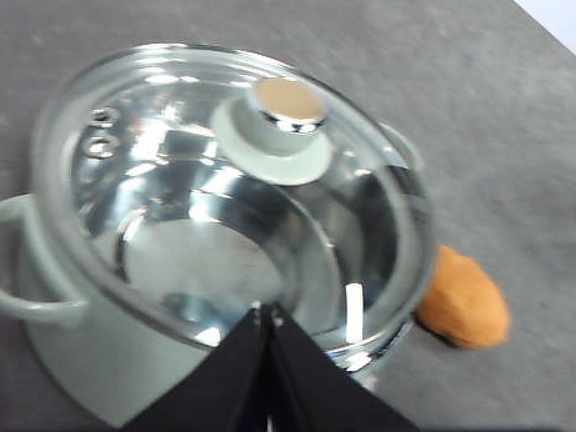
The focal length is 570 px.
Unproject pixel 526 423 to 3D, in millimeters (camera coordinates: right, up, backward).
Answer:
(190, -166, -465)

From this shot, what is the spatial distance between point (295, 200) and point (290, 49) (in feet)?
1.142

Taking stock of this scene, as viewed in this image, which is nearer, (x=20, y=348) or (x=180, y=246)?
(x=20, y=348)

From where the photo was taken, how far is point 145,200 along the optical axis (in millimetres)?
400

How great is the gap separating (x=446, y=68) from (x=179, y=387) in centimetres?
79.8

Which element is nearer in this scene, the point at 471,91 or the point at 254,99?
the point at 254,99

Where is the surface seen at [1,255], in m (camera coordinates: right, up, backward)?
(-0.204, -0.028, -0.400)

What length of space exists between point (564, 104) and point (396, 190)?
23.80 inches

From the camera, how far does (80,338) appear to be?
287mm

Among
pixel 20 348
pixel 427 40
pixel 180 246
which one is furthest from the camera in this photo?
pixel 427 40

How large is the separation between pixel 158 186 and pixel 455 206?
34.4cm

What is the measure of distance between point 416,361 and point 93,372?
10.56 inches

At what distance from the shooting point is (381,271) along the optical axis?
1.161 feet

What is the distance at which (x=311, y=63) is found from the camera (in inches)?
27.58

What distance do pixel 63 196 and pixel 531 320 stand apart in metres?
0.443

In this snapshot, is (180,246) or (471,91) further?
(471,91)

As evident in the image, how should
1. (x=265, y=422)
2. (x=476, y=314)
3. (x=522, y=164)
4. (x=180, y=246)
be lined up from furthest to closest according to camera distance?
(x=522, y=164), (x=476, y=314), (x=180, y=246), (x=265, y=422)

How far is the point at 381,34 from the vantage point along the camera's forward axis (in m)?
0.814

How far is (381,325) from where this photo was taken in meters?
0.302

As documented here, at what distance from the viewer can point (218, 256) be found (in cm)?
42.5

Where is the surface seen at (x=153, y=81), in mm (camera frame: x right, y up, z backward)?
(-88, 88, -368)

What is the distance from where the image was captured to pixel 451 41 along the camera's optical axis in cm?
87.6

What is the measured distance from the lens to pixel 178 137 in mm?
395
